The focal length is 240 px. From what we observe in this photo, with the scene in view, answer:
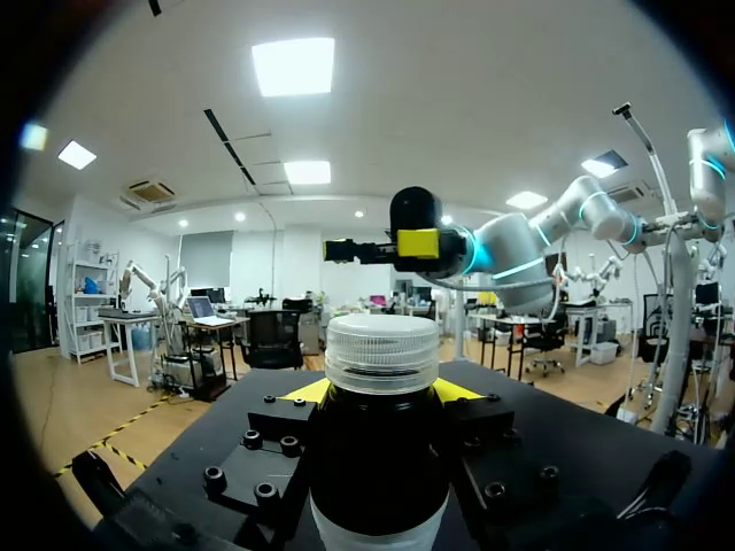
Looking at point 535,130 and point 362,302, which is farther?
point 362,302

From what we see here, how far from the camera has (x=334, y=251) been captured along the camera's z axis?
0.867 feet

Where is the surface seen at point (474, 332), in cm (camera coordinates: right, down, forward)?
(205.8, 102.7, 472.6)

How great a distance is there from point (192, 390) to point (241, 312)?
210.1 centimetres

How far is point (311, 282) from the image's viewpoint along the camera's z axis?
14.001 ft

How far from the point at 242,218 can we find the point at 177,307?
212.8 cm

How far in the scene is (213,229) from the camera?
3.918m

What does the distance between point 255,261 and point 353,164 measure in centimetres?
282.6

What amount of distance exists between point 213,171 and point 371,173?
1.935 metres

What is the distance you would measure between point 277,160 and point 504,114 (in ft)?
7.541

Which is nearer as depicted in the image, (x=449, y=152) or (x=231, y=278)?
(x=449, y=152)

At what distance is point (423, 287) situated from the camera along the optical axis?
15.288 ft

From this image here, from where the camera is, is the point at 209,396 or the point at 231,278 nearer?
the point at 209,396

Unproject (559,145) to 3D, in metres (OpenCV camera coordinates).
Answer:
(1.943, -1.462, 1.710)

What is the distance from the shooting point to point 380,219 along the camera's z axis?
413.2 cm

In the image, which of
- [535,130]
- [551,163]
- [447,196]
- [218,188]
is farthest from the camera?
[447,196]

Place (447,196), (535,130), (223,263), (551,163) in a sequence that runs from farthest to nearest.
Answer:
(223,263) > (447,196) > (551,163) > (535,130)

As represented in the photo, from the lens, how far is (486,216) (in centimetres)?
381.2

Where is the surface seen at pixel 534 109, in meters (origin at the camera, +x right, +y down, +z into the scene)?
(1.348, -1.479, 1.338)

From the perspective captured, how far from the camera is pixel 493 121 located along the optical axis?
1631mm

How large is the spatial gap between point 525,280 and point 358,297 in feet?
13.440

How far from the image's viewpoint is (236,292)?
4150mm

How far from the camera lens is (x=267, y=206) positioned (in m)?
3.230
